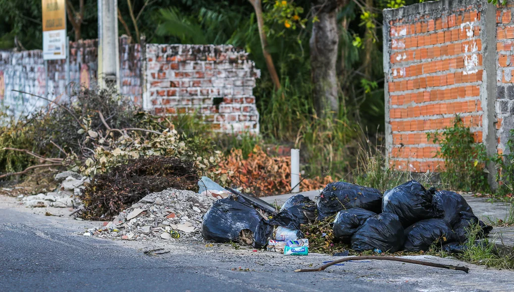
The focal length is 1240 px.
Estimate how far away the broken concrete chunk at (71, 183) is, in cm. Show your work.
Endpoints: (61, 183), (83, 183)
Actual size ≈ 29.7 cm
Size in the image = 83 − 61 = 22 px
Depth = focal length × actual size ÷ size in the image = 1240 × 29.7 ÷ 22 = 1674.0 cm
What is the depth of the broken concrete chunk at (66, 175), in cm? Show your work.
Endpoints: (54, 179), (81, 175)
Actual size ≈ 38.6 cm
Size in the image = √((81 − 54)² + (179 − 175)²) = 27 px
Depth = focal length × actual size ÷ size in the image = 1240 × 38.6 ÷ 27 = 1772.7 cm
